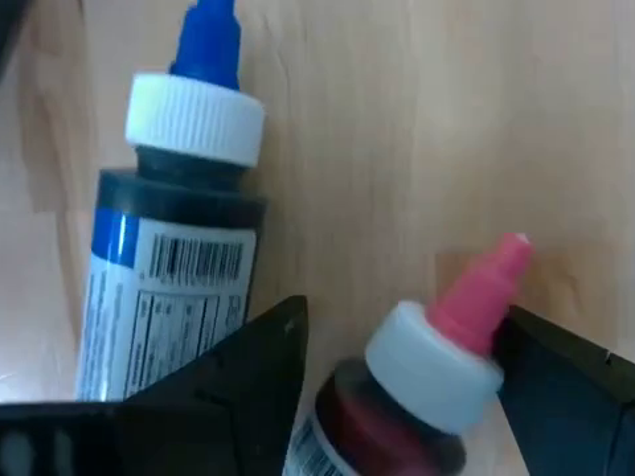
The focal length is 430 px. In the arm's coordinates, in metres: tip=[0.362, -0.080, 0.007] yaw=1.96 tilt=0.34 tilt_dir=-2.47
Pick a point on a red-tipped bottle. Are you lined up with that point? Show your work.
Red-tipped bottle: at (422, 377)
Where the gripper would land: (399, 316)
Offset right in the picture: about 0.005 m
Offset up in the picture: about -0.006 m
Picture right, in the arm's axes = (cos(yaw), sin(yaw)) = (cos(1.96), sin(1.96)) = (-0.379, 0.925)
Picture up, in the arm's axes = (-sin(yaw), cos(yaw)) = (-0.925, -0.379)
Move = offset right * picture right + offset up * picture up = 0.005 * (-0.379, 0.925) + (-0.006) * (-0.925, -0.379) = (0.004, 0.007) m
Target = tip + move = (0.362, -0.080) + (0.004, 0.007) = (0.366, -0.073) m
Distance to move = sqrt(0.004^2 + 0.007^2) = 0.008 m
Lined up (within 0.02 m)? 0.008 < 0.02, so yes
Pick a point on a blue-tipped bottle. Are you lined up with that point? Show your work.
Blue-tipped bottle: at (177, 251)
Where the gripper would land: (399, 316)
Offset right in the picture: about -0.041 m
Offset up in the picture: about 0.018 m
Picture right, in the arm's axes = (cos(yaw), sin(yaw)) = (cos(1.96), sin(1.96)) = (-0.379, 0.925)
Picture up, in the arm's axes = (-sin(yaw), cos(yaw)) = (-0.925, -0.379)
Move = offset right * picture right + offset up * picture up = -0.041 * (-0.379, 0.925) + 0.018 * (-0.925, -0.379) = (-0.001, -0.045) m
Target = tip + move = (0.362, -0.080) + (-0.001, -0.045) = (0.361, -0.125) m
Distance to move = sqrt((-0.001)^2 + (-0.045)^2) = 0.045 m
Lined up (within 0.02 m)? 0.045 >= 0.02, so no
